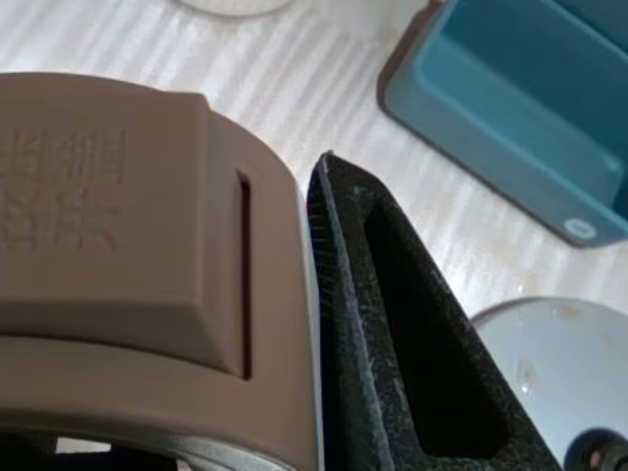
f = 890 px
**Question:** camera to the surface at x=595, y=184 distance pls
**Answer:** 40.7 centimetres

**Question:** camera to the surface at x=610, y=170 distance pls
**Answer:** 41.5 centimetres

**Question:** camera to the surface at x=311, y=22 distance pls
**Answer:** 36.7 centimetres

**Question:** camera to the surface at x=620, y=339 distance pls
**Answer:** 36.7 centimetres

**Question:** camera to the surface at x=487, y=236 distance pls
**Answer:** 37.8 centimetres

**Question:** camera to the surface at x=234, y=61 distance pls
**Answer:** 34.6 centimetres

